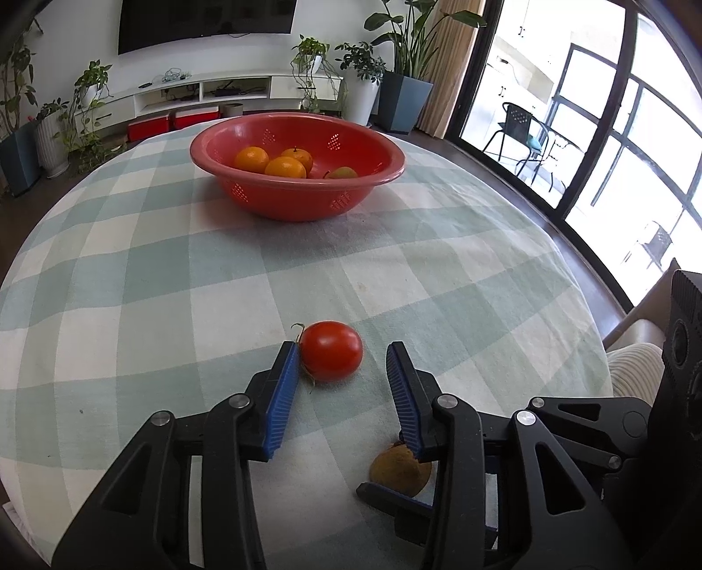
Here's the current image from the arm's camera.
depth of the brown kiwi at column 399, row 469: 9.2 centimetres
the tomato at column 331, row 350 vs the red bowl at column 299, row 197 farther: the red bowl
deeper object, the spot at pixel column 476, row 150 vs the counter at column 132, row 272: the spot at pixel column 476, row 150
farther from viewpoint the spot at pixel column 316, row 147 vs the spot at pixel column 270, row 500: the spot at pixel column 316, row 147
